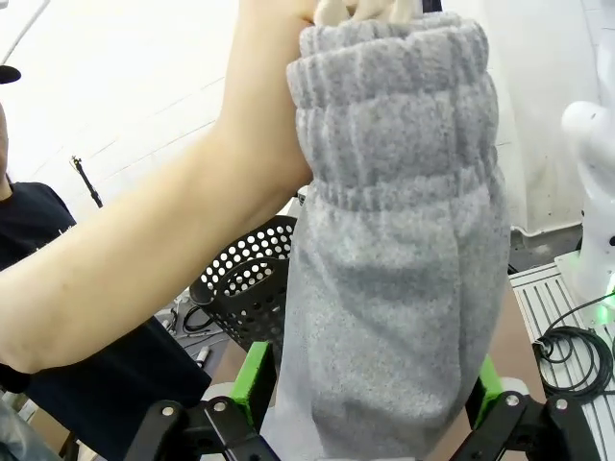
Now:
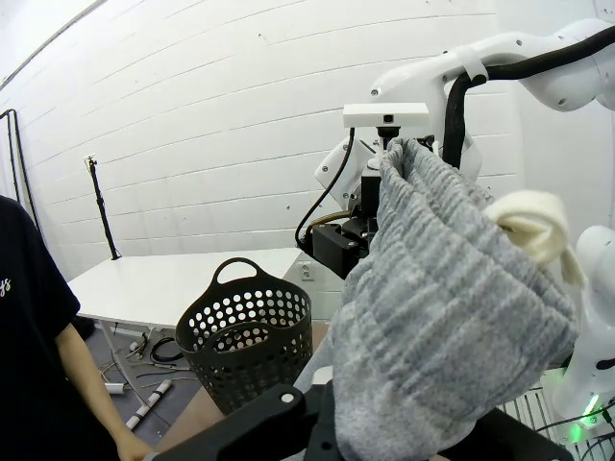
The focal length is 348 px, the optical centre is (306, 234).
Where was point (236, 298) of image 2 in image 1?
[241, 244]
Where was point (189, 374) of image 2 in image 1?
[222, 334]
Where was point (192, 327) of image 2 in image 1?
[205, 282]
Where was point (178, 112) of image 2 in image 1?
[146, 88]
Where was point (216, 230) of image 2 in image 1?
hidden
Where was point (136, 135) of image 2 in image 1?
[112, 122]
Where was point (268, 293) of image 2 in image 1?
[270, 232]
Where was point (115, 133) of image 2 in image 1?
[92, 127]
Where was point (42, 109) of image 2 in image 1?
[15, 129]
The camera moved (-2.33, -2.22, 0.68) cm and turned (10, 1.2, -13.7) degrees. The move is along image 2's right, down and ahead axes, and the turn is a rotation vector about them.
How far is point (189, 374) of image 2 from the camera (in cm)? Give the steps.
Match in image 1: (222, 334)
Lens distortion: too large to triangulate
Depth by eye: about 201.5 cm
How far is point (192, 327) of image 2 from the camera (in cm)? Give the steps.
Match in image 1: (205, 282)
Lens distortion: too large to triangulate
Depth by eye: about 60.2 cm
